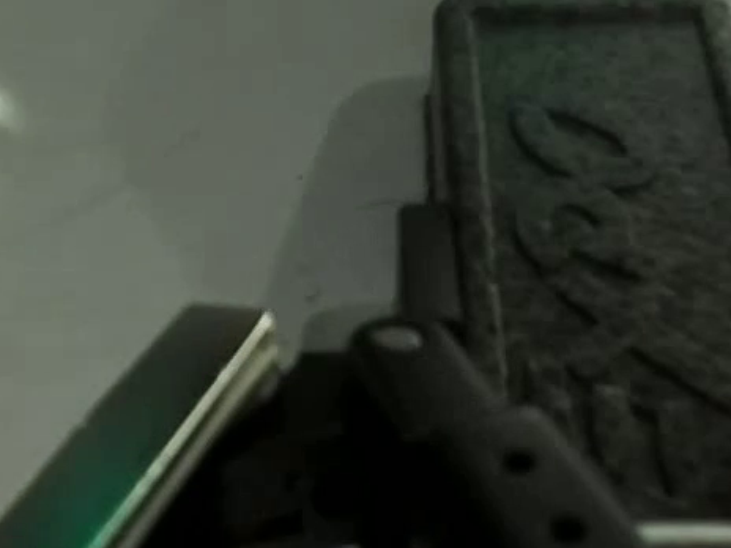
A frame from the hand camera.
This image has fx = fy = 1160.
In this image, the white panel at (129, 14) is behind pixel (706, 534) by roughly 13.2 centimetres.
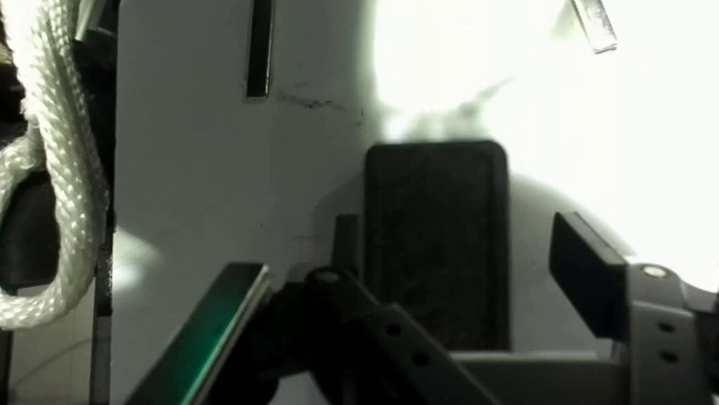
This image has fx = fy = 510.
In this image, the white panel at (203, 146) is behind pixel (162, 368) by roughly 13.7 centimetres.
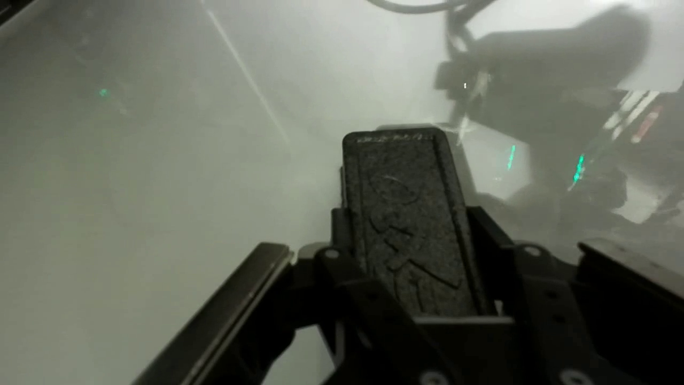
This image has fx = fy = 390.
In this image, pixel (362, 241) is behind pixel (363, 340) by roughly 6.0 centimetres.
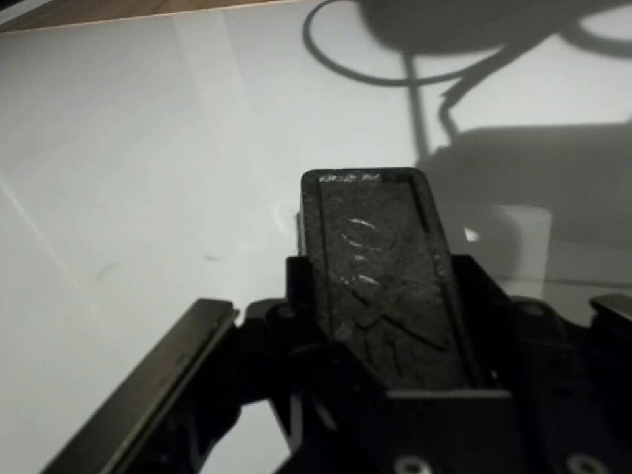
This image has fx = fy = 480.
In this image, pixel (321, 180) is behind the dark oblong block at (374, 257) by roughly 2.4 centimetres.
